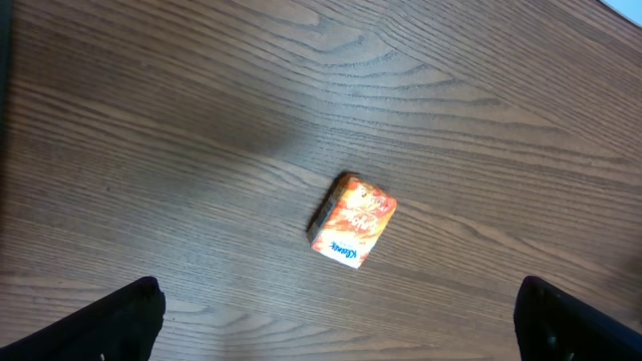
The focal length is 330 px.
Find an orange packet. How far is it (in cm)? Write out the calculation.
Location: (346, 229)
Endpoints: (329, 257), (373, 185)
Size in pixels = √((373 − 329)² + (257 − 185)²) = 84 px
Physical size ≈ 7.6 cm
Depth = focal length × physical size ÷ size in pixels = 330 × 7.6 ÷ 84 = 29.9 cm
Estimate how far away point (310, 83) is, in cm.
27.0
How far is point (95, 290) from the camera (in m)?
0.294
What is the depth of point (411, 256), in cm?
34.3
